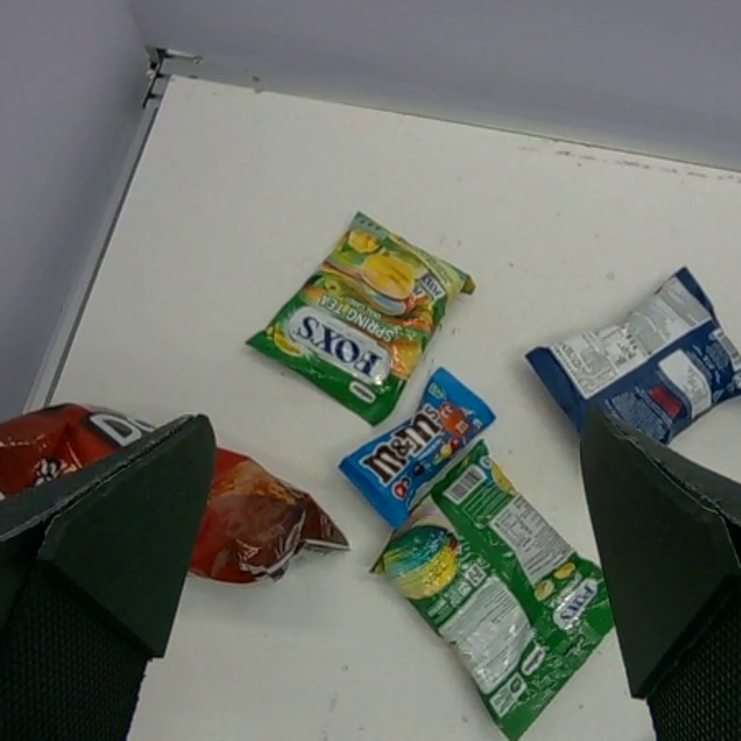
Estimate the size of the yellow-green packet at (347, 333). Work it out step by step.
Actual size ≈ 14.9 cm
Edge pixels: (314, 383), (409, 243)
Apparent size = √((409 − 314)² + (383 − 243)²) = 169 px
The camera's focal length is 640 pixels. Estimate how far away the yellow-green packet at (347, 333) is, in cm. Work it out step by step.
Distance = focal length × actual size / apparent size = 640 × 14.9 / 169 = 56.4 cm
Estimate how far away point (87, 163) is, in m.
0.593
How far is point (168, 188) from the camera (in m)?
0.607
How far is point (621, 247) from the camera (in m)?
0.640
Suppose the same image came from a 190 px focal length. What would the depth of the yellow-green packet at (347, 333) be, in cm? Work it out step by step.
Distance = focal length × actual size / apparent size = 190 × 14.9 / 169 = 16.8 cm
